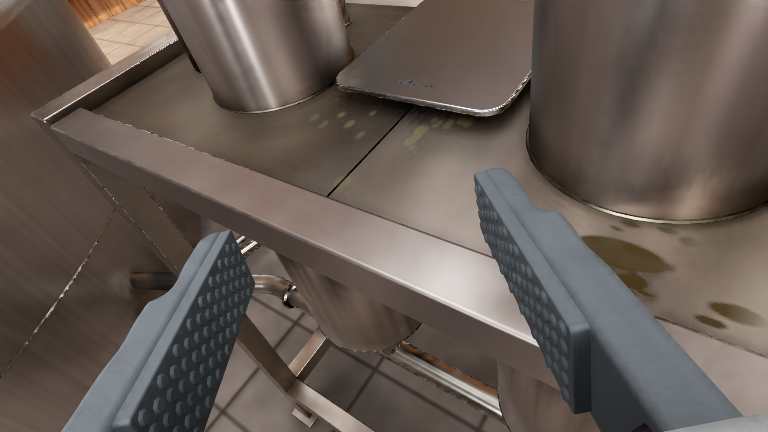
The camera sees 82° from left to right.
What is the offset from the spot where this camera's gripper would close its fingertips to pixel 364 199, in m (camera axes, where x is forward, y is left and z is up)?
(0.168, 0.006, 0.014)

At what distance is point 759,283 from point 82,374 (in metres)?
1.280

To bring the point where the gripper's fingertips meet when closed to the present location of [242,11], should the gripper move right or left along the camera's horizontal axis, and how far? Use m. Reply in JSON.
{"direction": "left", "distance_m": 0.108}

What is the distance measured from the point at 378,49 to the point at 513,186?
0.352 m

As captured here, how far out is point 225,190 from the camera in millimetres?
336

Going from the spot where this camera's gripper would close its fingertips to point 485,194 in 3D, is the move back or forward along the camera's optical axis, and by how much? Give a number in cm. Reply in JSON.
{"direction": "back", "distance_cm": 2.5}

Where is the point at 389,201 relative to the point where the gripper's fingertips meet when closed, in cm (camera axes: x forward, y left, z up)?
(16.2, -1.2, 1.3)

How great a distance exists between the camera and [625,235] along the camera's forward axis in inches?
9.82

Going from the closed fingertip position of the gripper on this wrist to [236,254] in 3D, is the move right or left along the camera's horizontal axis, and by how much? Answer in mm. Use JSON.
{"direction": "left", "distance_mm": 38}

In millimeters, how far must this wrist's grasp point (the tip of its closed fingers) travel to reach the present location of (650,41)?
150

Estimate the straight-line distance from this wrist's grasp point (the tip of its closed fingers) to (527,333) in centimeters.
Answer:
11.3

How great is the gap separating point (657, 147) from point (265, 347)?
82.8cm

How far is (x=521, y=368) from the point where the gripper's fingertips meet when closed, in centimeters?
14.0

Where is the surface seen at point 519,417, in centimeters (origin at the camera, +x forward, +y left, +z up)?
(52.5, -16.1, -24.0)

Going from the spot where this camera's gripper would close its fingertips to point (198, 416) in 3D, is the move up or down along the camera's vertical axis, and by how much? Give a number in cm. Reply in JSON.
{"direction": "down", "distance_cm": 4.2}

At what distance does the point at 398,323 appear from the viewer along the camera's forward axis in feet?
2.265

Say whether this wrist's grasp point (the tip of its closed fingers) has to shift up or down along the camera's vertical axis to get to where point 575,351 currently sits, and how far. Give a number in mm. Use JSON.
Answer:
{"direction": "down", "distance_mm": 20}

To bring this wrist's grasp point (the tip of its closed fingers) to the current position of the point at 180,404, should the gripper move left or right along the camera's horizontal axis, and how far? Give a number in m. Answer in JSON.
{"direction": "left", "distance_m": 0.034}

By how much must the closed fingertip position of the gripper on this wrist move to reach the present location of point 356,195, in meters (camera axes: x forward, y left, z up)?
(0.173, 0.012, 0.017)

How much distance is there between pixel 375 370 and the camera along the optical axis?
1.179 meters
